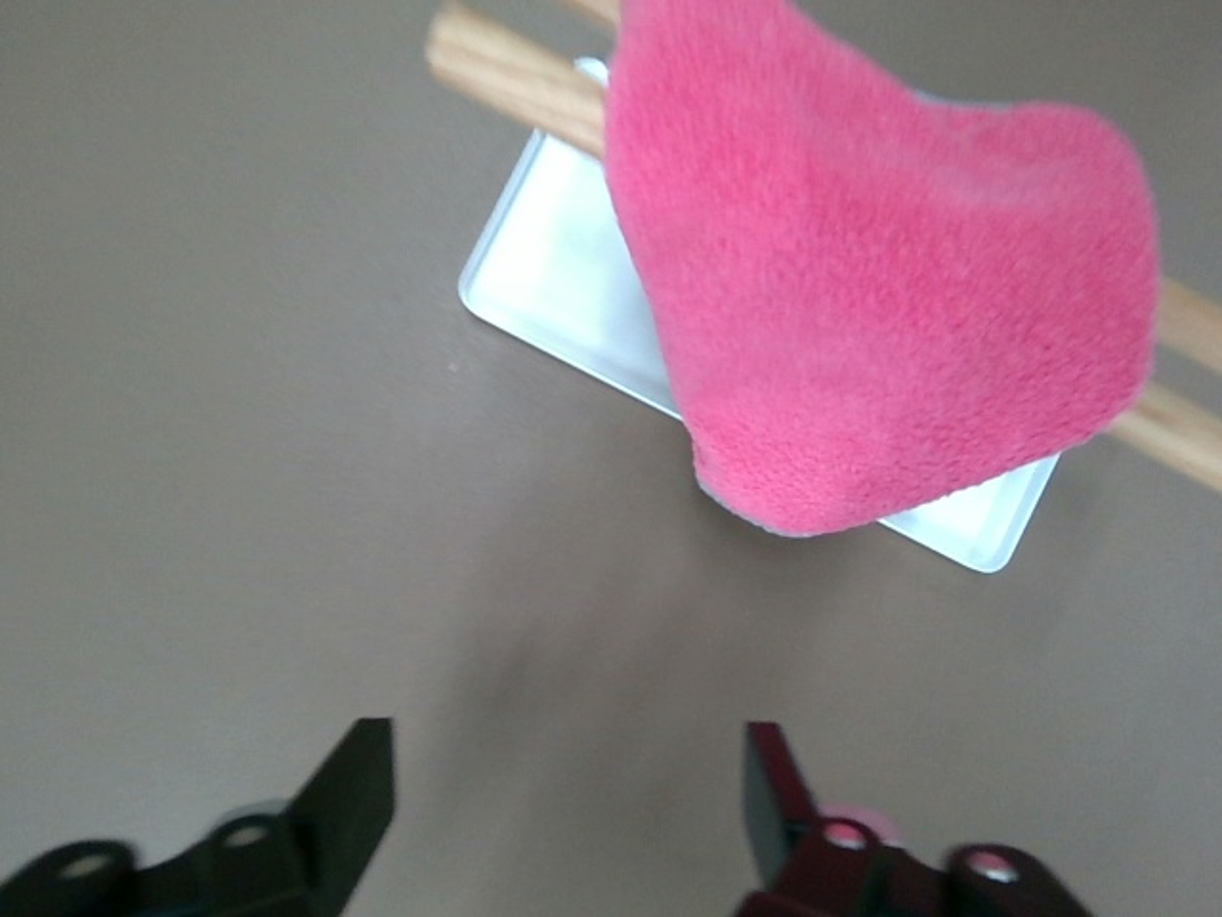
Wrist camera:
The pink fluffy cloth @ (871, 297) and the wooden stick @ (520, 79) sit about 0.08 metres from each other.
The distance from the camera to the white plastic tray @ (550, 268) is 0.28 metres.
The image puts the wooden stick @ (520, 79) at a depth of 0.15 metres.
